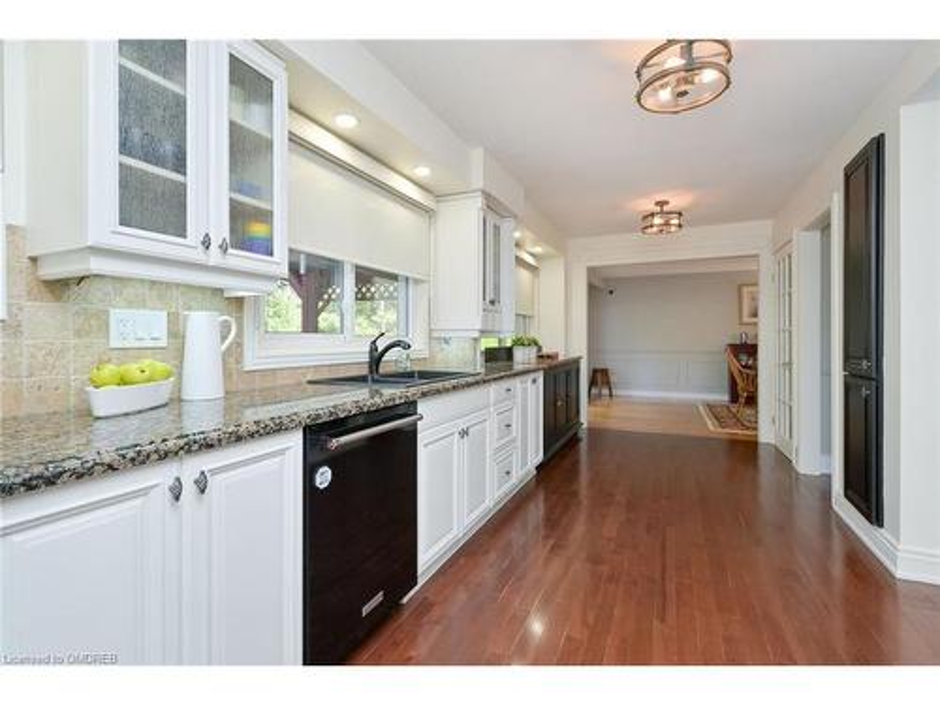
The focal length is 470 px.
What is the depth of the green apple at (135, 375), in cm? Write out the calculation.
Edge pixels: (121, 373), (149, 373)
Physical size: about 8.2 cm
Size in the image = 149 - 121 = 28 px
Depth = focal length * physical size / size in the image = 470 * 8.2 / 28 = 137.6 cm
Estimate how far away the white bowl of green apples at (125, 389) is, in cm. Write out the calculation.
Edge pixels: (87, 392), (173, 383)
Physical size: about 24.6 cm
Size in the image = sqrt((173 - 87)^2 + (392 - 383)^2) = 86 px
Depth = focal length * physical size / size in the image = 470 * 24.6 / 86 = 134.4 cm
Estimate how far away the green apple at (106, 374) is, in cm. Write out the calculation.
Edge pixels: (89, 377), (120, 376)
Physical size: about 8.7 cm
Size in the image = sqrt((120 - 89)^2 + (377 - 376)^2) = 31 px
Depth = focal length * physical size / size in the image = 470 * 8.7 / 31 = 131.9 cm
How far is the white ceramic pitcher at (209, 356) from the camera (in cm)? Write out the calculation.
Edge pixels: (211, 311), (205, 400)
Physical size: about 30.6 cm
Size in the image = sqrt((211 - 205)^2 + (400 - 311)^2) = 89 px
Depth = focal length * physical size / size in the image = 470 * 30.6 / 89 = 161.6 cm
